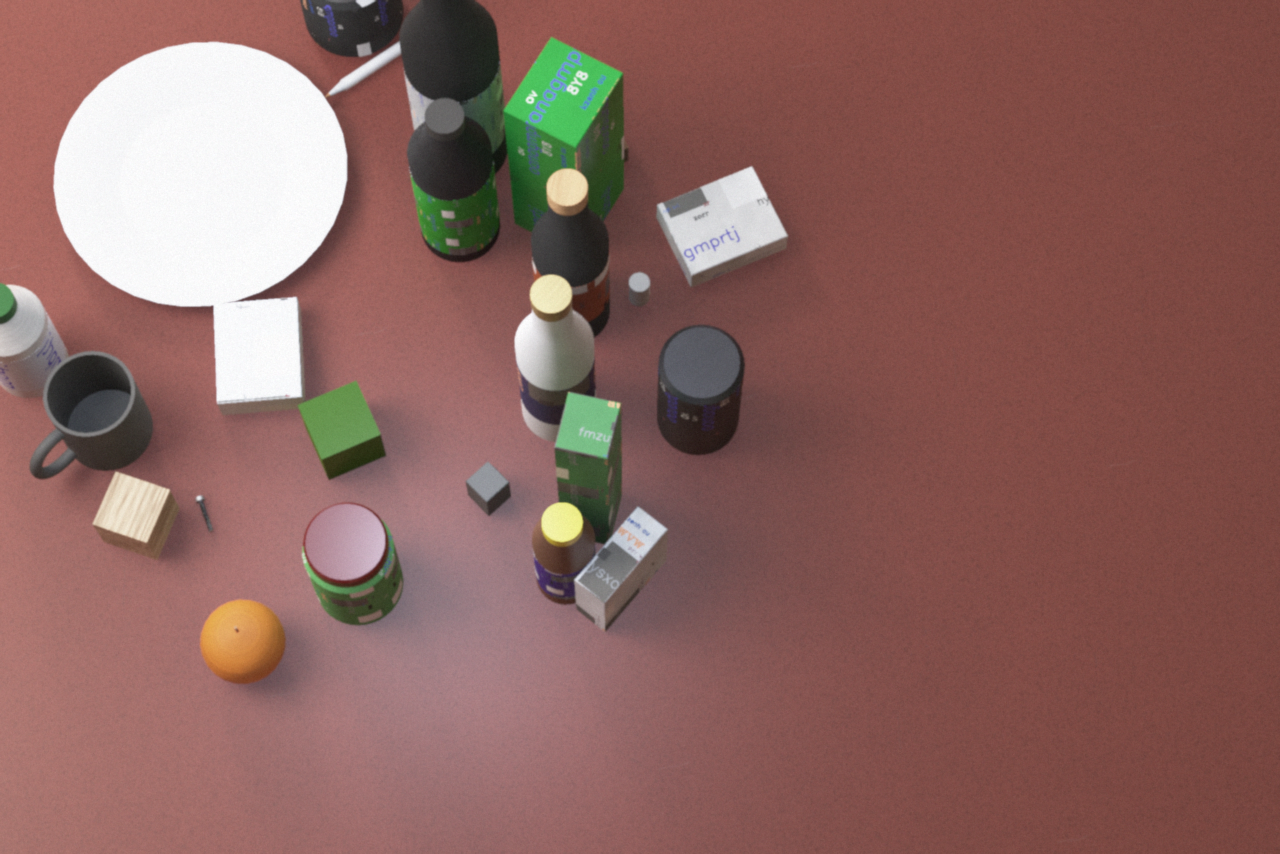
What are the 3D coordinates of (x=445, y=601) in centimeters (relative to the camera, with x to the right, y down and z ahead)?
(-15.3, 13.7, 199.0)

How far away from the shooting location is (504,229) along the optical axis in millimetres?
2102

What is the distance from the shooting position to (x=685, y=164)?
212.3 centimetres

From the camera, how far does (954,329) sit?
2072 millimetres

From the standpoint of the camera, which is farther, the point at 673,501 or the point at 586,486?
the point at 673,501

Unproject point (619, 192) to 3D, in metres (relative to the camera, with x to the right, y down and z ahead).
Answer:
(-0.017, -0.195, 2.105)

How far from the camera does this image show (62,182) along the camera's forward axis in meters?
2.10

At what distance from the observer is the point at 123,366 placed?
1.97 metres

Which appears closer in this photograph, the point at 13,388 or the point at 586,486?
the point at 586,486

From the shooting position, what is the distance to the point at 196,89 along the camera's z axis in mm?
2137

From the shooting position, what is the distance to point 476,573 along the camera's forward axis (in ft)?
6.56

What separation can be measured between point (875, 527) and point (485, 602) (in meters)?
0.32

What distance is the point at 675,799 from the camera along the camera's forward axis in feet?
6.35

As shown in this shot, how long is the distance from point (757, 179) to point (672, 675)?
1.381 ft

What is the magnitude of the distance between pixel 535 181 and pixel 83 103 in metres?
0.41

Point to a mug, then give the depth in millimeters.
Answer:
[93,415], 2039 millimeters

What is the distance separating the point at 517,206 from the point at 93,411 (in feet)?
1.25

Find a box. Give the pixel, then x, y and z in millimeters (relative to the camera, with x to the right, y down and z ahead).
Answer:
[565,131], at (-56, -222, 1907)
